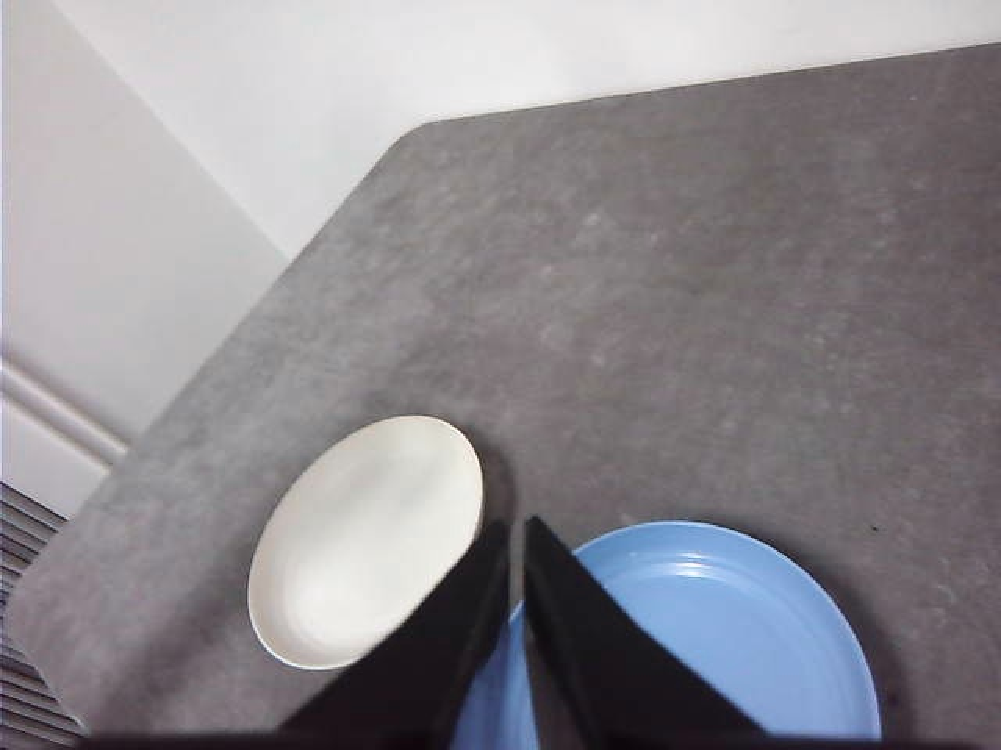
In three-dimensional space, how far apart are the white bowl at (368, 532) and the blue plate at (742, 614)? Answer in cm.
28.7
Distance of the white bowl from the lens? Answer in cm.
54.3
